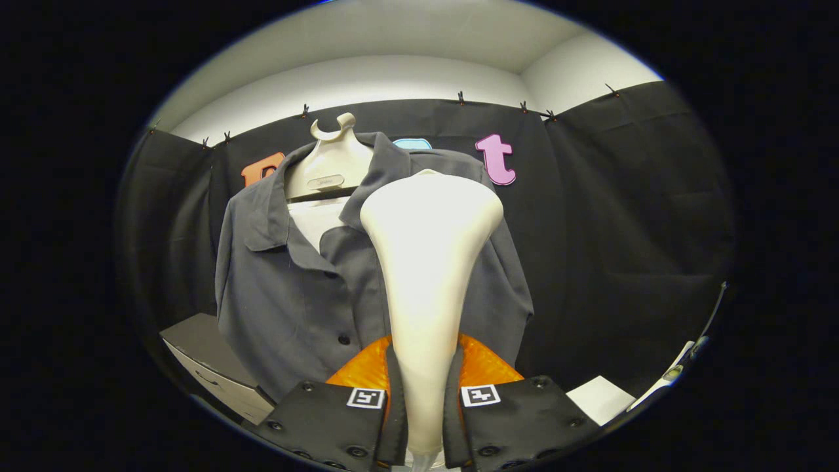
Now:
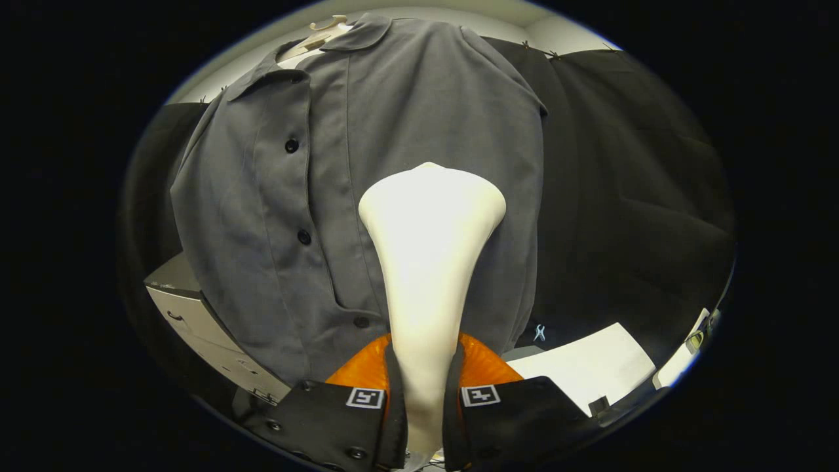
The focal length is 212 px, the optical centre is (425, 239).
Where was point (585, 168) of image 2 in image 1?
[576, 245]
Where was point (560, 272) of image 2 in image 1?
[552, 341]
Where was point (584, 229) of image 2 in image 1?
[574, 302]
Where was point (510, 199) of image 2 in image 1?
hidden
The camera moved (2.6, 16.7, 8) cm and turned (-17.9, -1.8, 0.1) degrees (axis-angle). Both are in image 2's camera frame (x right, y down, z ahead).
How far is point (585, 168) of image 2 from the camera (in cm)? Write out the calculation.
Match in image 1: (576, 245)
Lens distortion: too large to triangulate
Estimated depth ≈ 77.1 cm
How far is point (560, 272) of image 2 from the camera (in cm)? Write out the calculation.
Match in image 1: (552, 341)
Lens distortion: too large to triangulate
Estimated depth ≈ 102.8 cm
